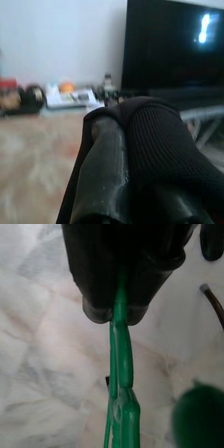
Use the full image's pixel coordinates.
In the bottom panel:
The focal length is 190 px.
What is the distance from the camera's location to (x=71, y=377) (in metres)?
0.653

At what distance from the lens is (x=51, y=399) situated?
2.196 feet

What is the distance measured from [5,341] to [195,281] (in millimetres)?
669

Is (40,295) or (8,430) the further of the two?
(8,430)

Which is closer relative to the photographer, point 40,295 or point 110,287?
point 110,287

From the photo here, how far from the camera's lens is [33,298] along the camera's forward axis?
61.8cm

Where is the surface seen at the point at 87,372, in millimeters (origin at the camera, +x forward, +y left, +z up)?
(651, 85, -128)

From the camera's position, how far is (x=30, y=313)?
2.044 feet

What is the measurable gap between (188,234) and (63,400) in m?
0.690

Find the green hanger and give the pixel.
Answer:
(119, 387)

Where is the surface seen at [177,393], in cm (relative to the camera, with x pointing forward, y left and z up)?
(67.8, -23.7, -20.7)

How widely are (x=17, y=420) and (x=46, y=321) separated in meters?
0.421

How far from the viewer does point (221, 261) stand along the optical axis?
0.606 m

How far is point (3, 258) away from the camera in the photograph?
597 mm

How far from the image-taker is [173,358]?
654 millimetres

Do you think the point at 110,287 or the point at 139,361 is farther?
the point at 139,361

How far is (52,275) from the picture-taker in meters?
0.609

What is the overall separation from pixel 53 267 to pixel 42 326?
7.80 inches
